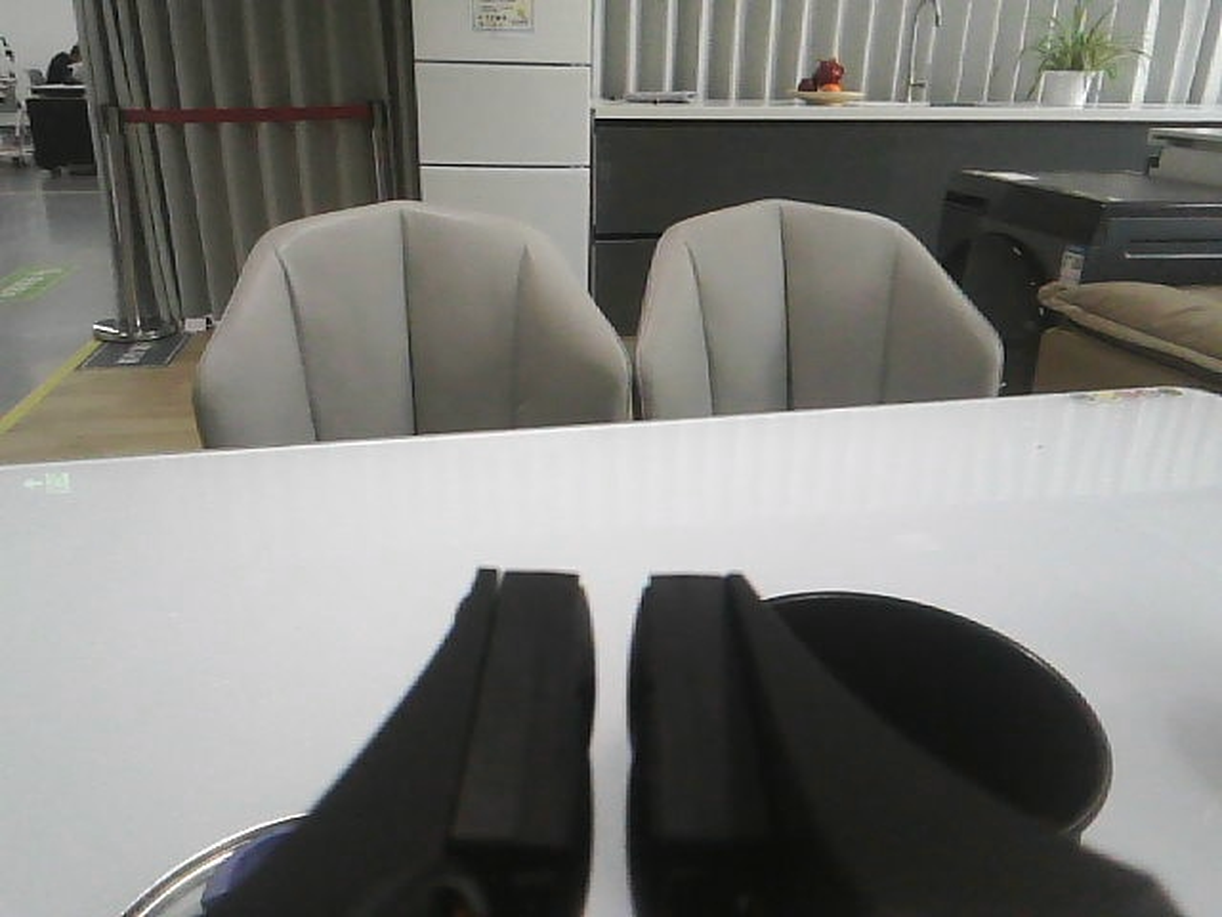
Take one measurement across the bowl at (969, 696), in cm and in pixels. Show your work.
Actual size ~ 14.7 cm
Edge pixels: (816, 593), (1109, 788)
Size in pixels = sqrt((1109 - 816)**2 + (788 - 593)**2) = 352 px
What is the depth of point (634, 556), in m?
0.678
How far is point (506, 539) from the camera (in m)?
0.698
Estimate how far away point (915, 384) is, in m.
1.222
